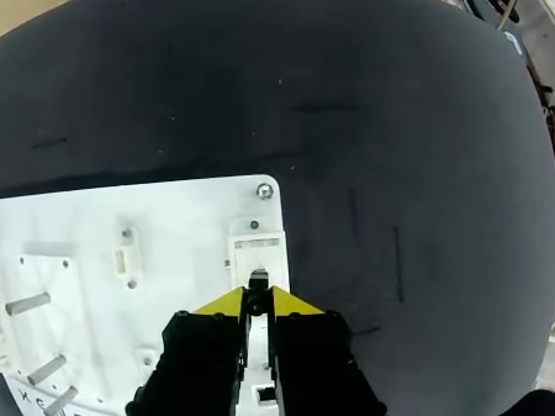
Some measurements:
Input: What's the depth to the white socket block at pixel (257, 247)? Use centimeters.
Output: I'd estimate 12.9 centimeters.
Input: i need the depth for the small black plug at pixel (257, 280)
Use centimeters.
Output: Close to 11.0 centimeters.
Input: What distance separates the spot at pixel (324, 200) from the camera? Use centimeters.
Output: The camera is 16.4 centimeters from the spot at pixel (324, 200).
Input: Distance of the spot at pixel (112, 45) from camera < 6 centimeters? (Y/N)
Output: N
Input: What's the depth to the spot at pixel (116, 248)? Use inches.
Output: 4.9 inches.
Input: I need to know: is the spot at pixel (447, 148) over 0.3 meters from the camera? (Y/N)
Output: N
